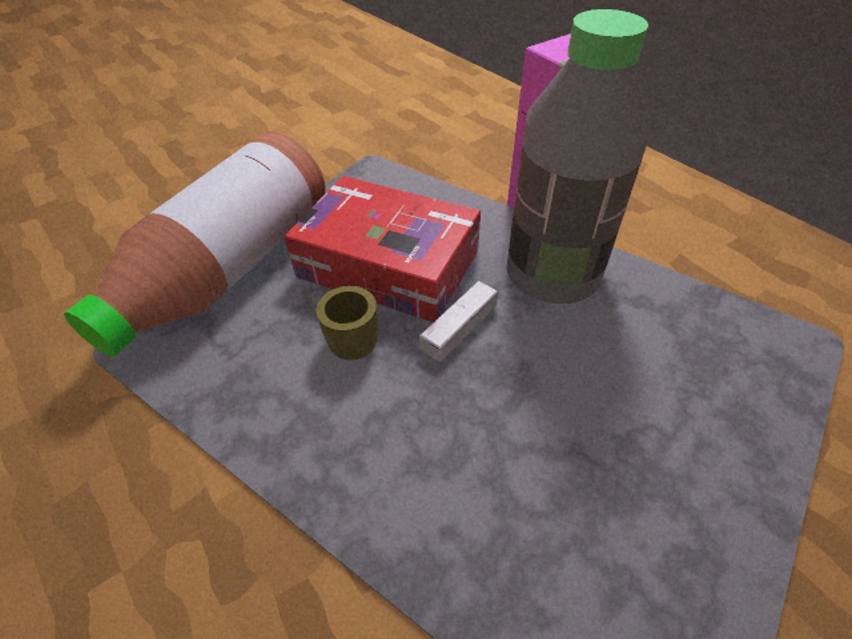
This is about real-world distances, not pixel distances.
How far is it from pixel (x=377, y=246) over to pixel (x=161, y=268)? 4.3 inches
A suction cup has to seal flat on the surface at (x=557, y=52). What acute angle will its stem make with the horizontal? 89 deg
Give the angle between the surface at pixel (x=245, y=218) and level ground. 58 deg
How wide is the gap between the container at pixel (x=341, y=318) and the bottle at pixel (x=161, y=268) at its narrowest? 2.3 inches
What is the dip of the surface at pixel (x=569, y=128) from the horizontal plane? 60 deg
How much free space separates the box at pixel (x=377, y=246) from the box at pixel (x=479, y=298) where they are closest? 0.2 inches
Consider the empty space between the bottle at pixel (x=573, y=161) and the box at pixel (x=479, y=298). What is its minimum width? 0.8 inches
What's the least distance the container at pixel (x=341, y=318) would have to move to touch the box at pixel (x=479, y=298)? 0.9 inches
